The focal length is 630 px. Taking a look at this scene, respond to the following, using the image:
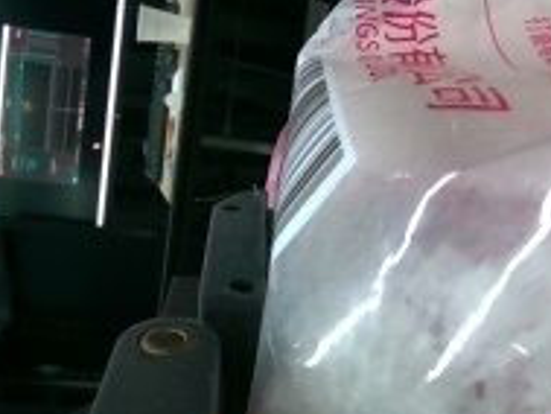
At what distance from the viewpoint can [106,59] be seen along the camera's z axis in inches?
62.32

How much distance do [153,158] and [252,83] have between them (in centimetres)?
42.5

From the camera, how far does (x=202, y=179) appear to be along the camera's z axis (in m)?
1.742

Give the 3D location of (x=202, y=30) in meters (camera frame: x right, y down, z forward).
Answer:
(-0.131, -0.315, 1.155)

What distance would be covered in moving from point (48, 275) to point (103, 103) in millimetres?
475

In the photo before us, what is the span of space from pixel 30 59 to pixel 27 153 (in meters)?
0.225

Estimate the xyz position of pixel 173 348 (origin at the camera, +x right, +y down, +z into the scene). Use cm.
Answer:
(-1.3, 1.8, 7.7)

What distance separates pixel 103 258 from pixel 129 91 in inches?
16.72

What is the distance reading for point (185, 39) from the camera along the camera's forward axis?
121.1 centimetres

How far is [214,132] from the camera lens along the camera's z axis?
1731 mm

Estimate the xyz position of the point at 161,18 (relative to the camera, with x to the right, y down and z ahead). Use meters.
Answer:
(-0.232, -0.383, 1.314)

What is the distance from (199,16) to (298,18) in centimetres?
74.7

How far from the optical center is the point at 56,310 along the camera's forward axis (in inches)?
68.46

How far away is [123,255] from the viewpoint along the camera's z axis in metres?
1.586

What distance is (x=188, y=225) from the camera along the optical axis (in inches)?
45.11

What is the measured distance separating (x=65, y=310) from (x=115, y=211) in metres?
0.341

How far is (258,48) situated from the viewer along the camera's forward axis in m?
1.821

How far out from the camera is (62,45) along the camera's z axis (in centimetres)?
156.3
